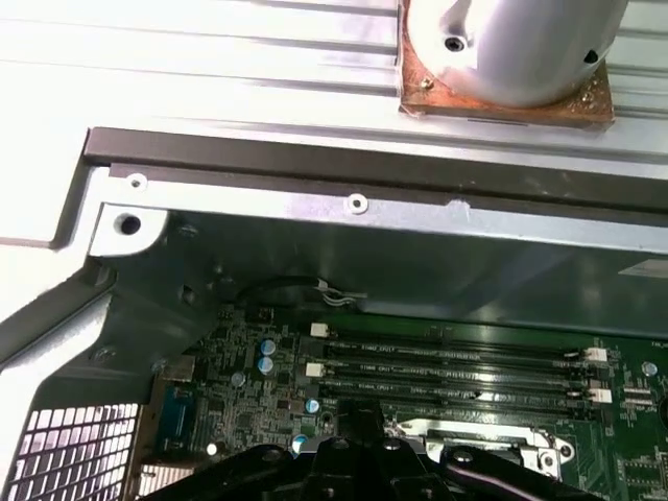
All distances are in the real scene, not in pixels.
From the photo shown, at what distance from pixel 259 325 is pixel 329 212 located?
0.516 feet

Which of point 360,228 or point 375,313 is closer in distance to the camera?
point 360,228

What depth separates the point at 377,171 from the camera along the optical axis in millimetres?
95

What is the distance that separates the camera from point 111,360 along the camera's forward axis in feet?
0.42

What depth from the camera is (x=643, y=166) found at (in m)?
0.29

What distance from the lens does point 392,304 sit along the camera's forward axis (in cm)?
22.5

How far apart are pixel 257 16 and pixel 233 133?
0.11 m

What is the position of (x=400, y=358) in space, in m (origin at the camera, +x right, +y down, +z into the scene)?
(0.038, 0.057, 0.231)

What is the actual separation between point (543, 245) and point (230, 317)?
0.18 meters

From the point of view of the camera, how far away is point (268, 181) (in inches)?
3.75

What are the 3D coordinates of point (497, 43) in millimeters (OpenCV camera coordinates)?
(108, -140, 268)

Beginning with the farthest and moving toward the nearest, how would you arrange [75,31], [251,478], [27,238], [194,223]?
[75,31], [194,223], [251,478], [27,238]

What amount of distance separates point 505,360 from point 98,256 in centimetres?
21.5

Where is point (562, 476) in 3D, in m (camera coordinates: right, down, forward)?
(0.121, 0.116, 0.216)

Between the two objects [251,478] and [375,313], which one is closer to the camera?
[251,478]

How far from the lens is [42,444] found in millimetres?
123

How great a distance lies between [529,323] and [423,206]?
6.58 inches

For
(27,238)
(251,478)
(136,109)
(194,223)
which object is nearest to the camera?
(27,238)

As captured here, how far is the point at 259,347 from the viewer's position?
233mm

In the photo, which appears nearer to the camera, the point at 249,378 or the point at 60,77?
the point at 249,378

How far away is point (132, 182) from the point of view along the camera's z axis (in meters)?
0.09

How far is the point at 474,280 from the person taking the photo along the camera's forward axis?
166mm

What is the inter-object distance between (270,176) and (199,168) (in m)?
0.02
